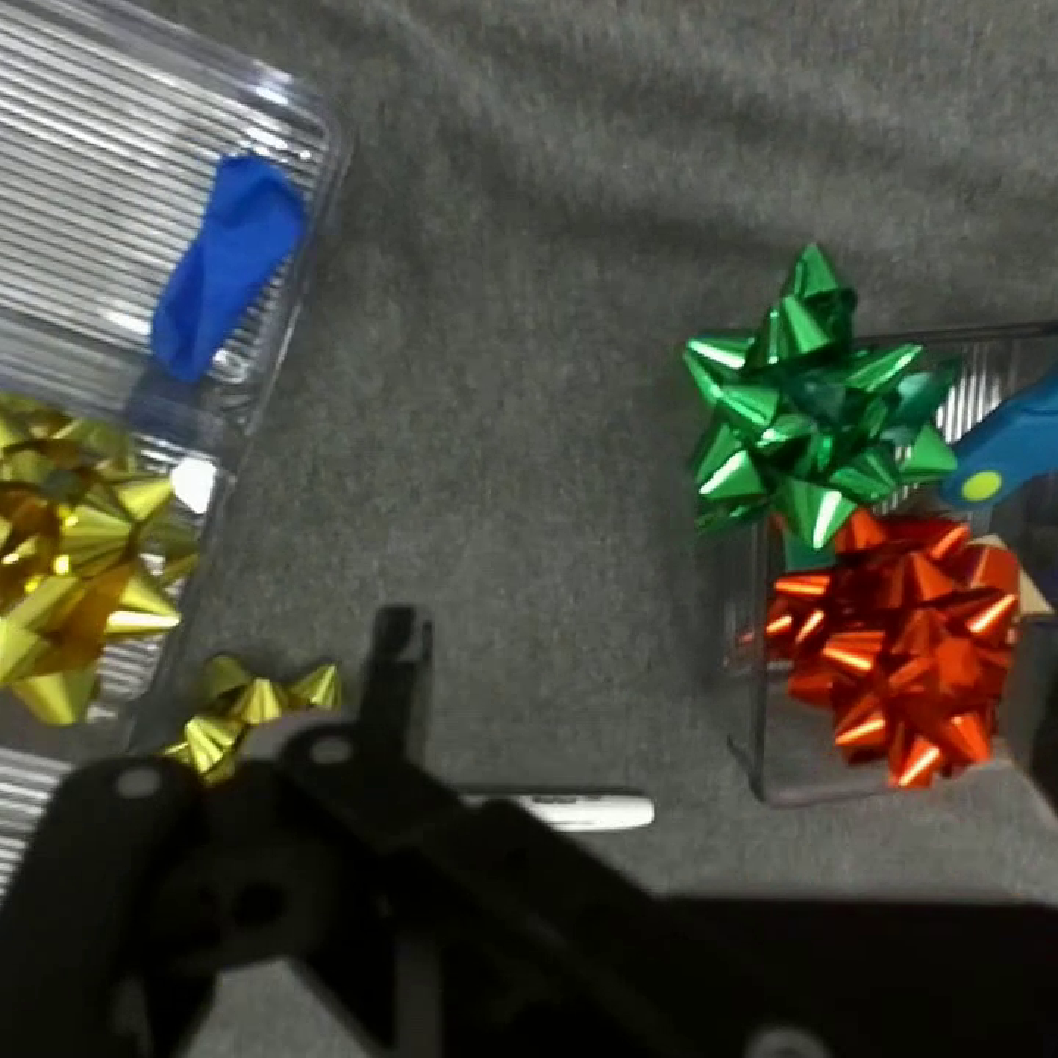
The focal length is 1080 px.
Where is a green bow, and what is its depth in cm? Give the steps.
Position in the image: (819, 438)
Opposite edges: (698, 503), (893, 347)
Apparent span = sqrt((893 - 698)^2 + (503 - 347)^2) = 250 px
Physical span ≈ 5.5 cm
Distance = focal length * physical span / apparent span = 1080 * 5.5 / 250 = 23.8 cm
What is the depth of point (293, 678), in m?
0.316
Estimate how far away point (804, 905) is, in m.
0.096
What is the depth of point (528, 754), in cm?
34.1
